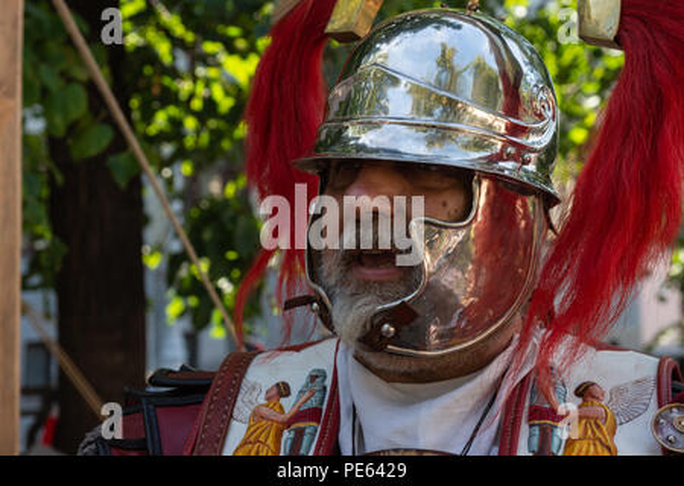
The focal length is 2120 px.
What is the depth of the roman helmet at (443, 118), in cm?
192.7
